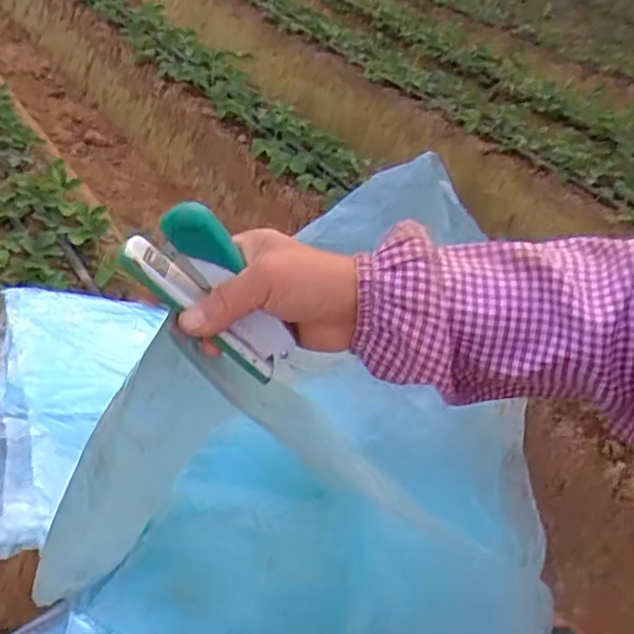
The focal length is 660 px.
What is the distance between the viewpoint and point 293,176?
2.01 meters

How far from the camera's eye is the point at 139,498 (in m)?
0.61

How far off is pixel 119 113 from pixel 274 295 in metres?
2.56

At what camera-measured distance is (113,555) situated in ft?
2.39

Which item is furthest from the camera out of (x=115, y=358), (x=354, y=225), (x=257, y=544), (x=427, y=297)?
(x=115, y=358)

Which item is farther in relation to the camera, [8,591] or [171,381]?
[8,591]

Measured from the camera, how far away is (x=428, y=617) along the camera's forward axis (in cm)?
78.7

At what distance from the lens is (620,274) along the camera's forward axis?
1.268 ft

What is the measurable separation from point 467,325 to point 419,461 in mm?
452

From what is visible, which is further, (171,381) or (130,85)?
(130,85)

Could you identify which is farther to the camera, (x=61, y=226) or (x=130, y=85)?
(x=130, y=85)

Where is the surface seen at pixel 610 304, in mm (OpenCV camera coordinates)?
(169, -7, 382)

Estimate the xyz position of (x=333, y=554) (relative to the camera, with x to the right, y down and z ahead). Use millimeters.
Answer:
(21, 300, 834)

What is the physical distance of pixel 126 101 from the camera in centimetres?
266.8

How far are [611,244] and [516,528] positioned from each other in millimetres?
485

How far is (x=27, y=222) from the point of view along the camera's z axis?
1.63 meters

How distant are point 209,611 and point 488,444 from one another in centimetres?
40.8

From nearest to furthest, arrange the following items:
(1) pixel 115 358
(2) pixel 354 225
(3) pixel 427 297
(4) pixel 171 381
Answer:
(3) pixel 427 297, (4) pixel 171 381, (2) pixel 354 225, (1) pixel 115 358

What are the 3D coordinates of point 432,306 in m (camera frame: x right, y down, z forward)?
(0.067, -0.006, 0.383)

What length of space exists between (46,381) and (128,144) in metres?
1.78

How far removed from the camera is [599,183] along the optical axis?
2386 mm

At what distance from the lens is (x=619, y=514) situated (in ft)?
4.09

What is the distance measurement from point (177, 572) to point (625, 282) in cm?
70.1
